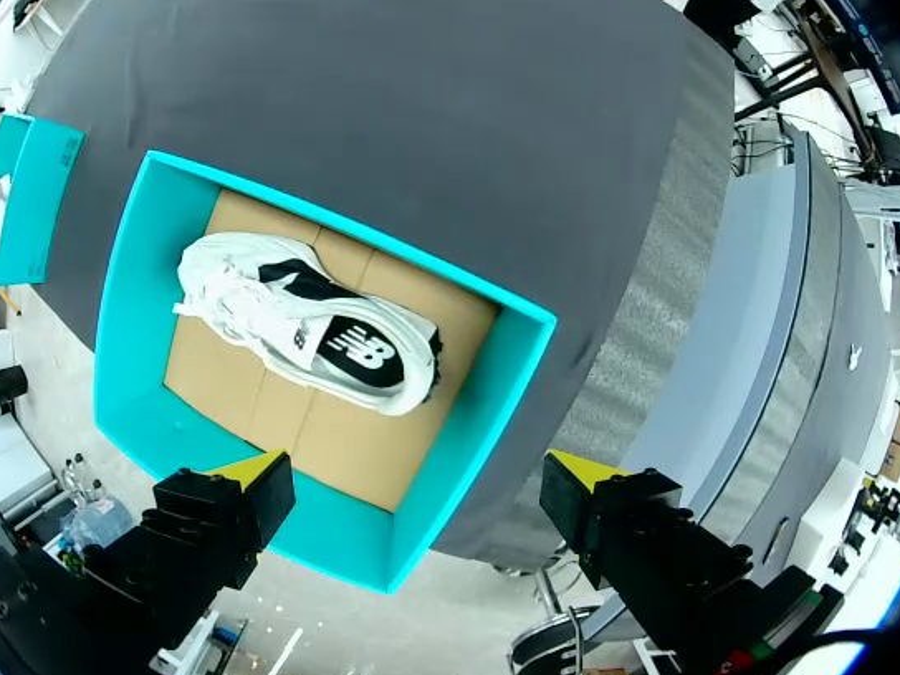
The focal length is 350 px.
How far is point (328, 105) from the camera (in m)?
0.337
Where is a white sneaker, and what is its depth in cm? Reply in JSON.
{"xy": [262, 290], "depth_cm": 26.7}
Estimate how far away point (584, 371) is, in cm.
37.3
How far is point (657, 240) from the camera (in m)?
0.353
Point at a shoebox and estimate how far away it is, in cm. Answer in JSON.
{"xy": [184, 399], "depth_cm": 38.2}
